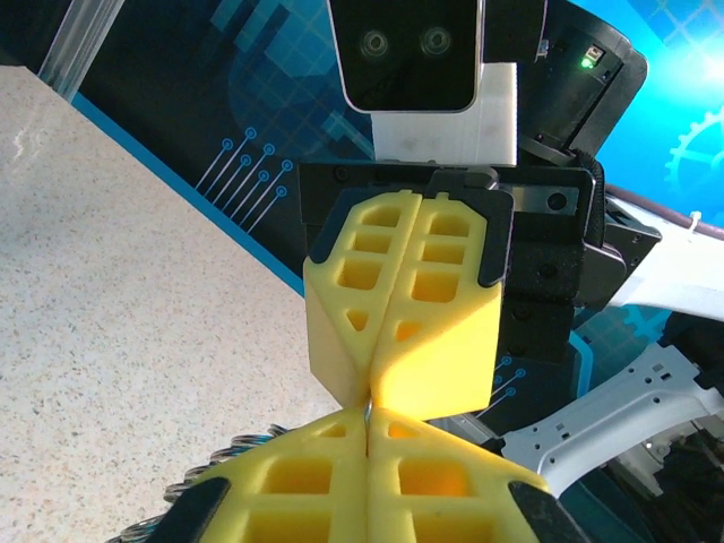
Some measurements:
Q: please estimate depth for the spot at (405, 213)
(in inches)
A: 4.9 in
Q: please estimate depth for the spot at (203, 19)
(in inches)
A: 24.7 in
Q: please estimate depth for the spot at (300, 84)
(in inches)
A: 25.4 in
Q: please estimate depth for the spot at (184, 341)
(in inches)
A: 18.6 in
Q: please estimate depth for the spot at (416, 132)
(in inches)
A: 5.8 in
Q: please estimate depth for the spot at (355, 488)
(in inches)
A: 2.4 in
